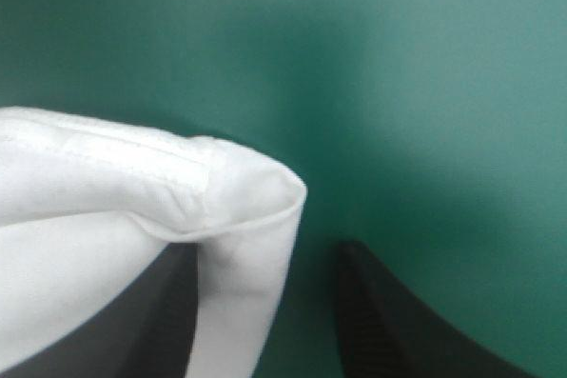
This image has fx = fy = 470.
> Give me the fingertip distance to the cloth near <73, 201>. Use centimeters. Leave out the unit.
5.1
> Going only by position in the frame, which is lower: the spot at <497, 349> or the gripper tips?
the spot at <497, 349>
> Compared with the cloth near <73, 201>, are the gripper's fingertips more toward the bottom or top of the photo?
bottom
